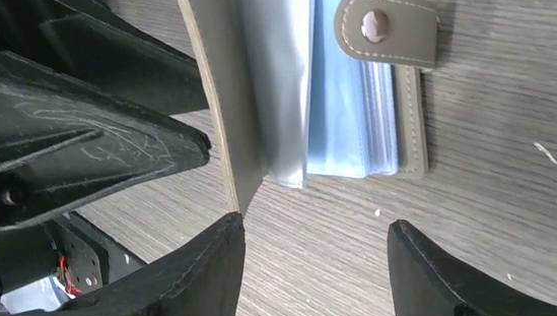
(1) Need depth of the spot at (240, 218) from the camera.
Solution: Approx. 14.8 cm.
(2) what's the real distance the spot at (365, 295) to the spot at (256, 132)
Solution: Approx. 10.0 cm.
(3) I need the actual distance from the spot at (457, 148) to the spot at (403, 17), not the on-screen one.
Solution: Approx. 5.6 cm.
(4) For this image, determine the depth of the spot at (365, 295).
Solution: Approx. 21.5 cm.
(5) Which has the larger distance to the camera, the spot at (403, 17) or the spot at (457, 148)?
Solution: The spot at (457, 148).
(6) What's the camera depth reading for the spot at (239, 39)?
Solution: Approx. 18.2 cm.
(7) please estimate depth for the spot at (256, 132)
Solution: Approx. 18.5 cm.
